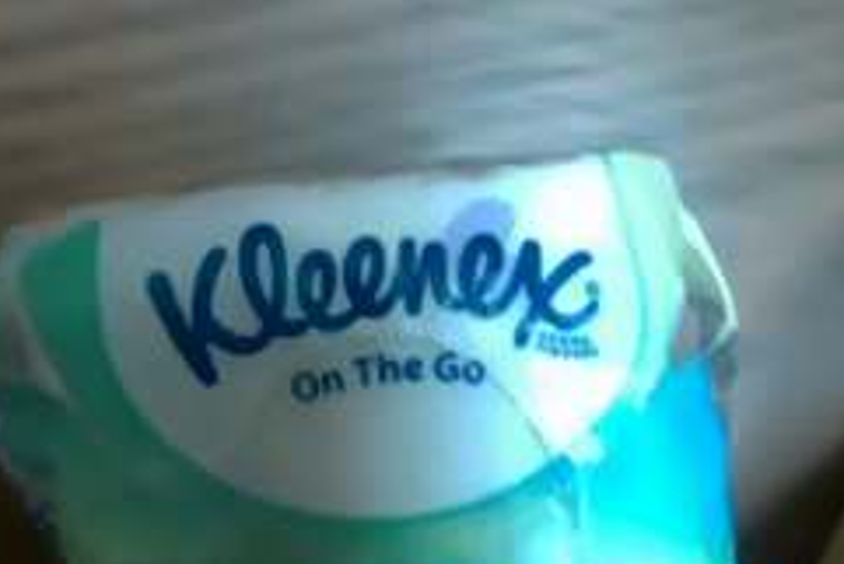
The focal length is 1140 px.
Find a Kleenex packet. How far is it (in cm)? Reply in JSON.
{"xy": [386, 534], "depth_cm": 6.6}
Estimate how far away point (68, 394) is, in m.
0.070
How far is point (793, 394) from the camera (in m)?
0.109
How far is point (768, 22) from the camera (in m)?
0.110
